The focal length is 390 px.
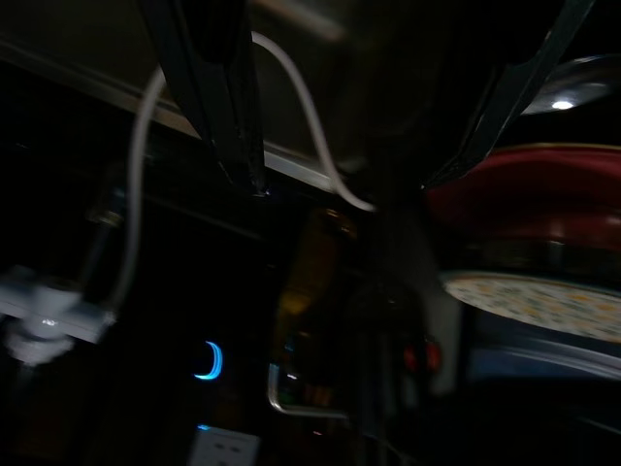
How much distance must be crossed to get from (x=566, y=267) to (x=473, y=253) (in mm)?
70

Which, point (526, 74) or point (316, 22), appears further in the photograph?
point (316, 22)

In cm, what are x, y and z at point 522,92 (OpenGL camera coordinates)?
(4.0, 2.8, -7.1)

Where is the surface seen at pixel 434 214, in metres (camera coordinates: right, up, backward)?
(0.132, 0.030, -0.399)

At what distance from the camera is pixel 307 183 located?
495 mm

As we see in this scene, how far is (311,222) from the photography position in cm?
52.9

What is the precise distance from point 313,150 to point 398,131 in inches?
5.02

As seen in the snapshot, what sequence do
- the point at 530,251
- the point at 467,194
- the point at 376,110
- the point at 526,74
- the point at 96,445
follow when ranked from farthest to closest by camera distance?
the point at 96,445, the point at 376,110, the point at 467,194, the point at 530,251, the point at 526,74

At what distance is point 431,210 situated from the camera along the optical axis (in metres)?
0.396

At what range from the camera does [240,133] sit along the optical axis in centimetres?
8.0

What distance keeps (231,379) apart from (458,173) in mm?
500

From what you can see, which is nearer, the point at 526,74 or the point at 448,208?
the point at 526,74

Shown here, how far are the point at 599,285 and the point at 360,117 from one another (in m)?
0.284

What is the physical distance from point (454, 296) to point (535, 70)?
36.6 centimetres

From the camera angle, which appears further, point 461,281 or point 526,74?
point 461,281

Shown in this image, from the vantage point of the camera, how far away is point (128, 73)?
17.23 inches

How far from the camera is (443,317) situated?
15.72 inches

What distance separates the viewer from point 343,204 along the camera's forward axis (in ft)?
1.673

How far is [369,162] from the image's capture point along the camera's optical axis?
429mm

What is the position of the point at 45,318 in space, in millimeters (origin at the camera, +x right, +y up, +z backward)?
(-198, -57, -290)

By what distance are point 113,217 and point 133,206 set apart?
53 mm

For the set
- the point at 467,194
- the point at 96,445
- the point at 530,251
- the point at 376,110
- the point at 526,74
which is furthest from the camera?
the point at 96,445

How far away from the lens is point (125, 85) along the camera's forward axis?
0.438 meters
